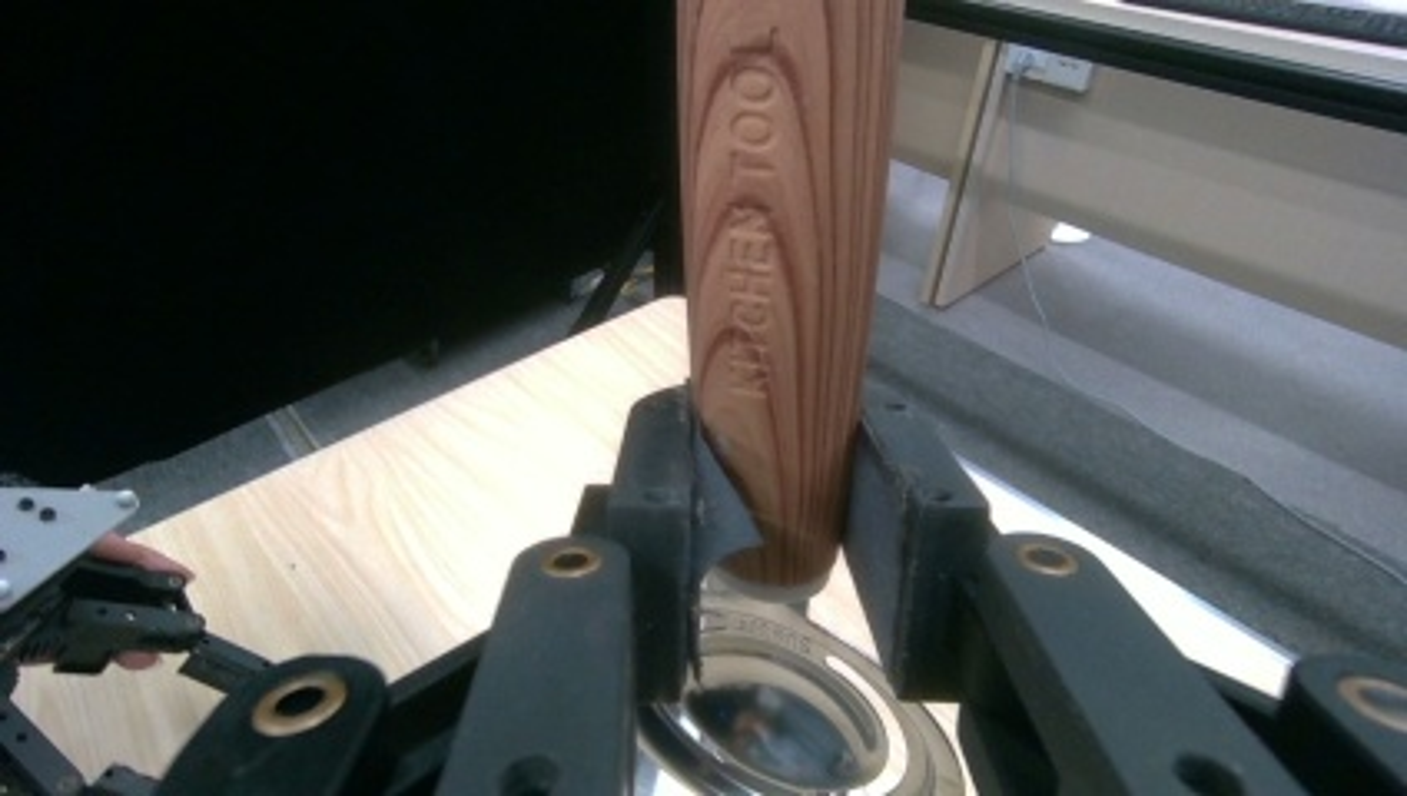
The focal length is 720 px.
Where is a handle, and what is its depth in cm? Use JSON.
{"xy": [788, 280], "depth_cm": 8.3}
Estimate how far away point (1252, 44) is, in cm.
83.2
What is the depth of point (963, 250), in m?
1.68
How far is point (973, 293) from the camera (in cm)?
181.9
